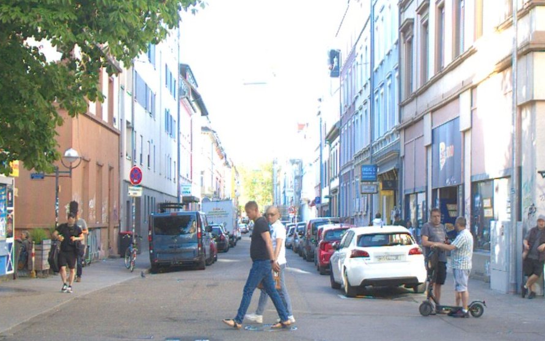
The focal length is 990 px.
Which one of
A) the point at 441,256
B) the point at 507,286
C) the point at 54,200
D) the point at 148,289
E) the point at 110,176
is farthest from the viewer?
the point at 110,176

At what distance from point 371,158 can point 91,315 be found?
34.3 meters

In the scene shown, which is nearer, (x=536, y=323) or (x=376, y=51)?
(x=536, y=323)

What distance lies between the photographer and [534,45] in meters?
20.6

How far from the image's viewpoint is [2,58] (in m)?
19.5

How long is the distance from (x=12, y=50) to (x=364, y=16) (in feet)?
124

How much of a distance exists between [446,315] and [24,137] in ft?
32.9

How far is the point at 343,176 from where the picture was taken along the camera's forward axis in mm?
69854

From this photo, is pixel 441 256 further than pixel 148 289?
No

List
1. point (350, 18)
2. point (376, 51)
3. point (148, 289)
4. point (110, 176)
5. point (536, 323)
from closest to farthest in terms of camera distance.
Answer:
point (536, 323)
point (148, 289)
point (110, 176)
point (376, 51)
point (350, 18)

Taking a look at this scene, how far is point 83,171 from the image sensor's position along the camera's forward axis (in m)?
34.0

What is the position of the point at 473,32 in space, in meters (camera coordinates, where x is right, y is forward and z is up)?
(5.44, 26.92, 3.56)

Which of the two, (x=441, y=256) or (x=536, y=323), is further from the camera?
(x=441, y=256)

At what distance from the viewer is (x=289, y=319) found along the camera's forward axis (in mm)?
14509

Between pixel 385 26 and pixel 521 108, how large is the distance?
23.8 m

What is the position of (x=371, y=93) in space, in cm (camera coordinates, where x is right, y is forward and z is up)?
(498, 4968, 366)

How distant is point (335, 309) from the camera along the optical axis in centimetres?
1768

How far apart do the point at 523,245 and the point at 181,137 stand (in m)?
57.8

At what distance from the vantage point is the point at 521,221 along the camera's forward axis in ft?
69.5

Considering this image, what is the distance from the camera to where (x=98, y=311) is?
17.1 metres

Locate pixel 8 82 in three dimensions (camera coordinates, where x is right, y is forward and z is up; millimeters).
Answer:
(-5118, 19232, 1610)

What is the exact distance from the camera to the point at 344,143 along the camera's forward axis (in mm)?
67109

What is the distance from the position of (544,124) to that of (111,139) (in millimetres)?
22981
